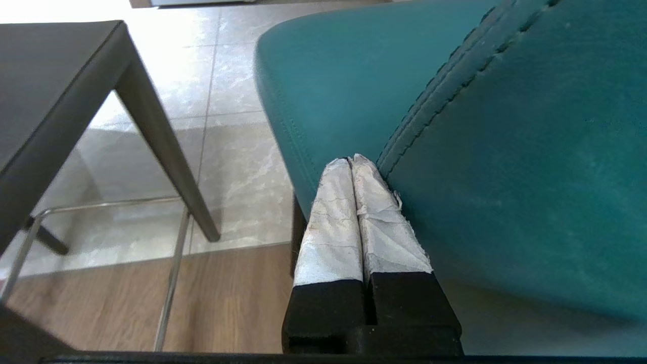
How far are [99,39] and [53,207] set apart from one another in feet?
2.449

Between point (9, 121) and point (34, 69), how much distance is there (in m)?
0.099

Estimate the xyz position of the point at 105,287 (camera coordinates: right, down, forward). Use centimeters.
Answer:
(-54.3, 25.5, 80.6)

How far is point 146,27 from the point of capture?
5.938 ft

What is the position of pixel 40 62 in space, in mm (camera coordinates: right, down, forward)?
(-331, -143, 378)

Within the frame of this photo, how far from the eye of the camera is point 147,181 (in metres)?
1.038

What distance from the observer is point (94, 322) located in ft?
2.462

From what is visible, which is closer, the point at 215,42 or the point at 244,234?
the point at 244,234

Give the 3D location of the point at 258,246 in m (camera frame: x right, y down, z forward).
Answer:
(-0.180, 0.168, 0.899)

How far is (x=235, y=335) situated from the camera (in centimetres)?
74.5

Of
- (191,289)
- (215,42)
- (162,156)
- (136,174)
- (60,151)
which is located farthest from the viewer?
(215,42)

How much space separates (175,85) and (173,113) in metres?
0.220

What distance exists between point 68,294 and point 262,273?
18.60 inches

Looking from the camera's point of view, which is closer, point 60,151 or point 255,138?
point 60,151

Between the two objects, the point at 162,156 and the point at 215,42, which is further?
the point at 215,42

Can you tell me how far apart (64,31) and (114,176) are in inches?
28.38

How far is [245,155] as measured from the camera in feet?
3.726

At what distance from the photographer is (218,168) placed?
1.091 m

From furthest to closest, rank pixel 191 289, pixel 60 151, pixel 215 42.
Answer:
pixel 215 42 > pixel 191 289 > pixel 60 151

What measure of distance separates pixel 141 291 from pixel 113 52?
1.976ft

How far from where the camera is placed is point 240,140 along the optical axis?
3.897 ft

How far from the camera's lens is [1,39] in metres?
0.410

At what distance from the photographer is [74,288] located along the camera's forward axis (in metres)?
0.802
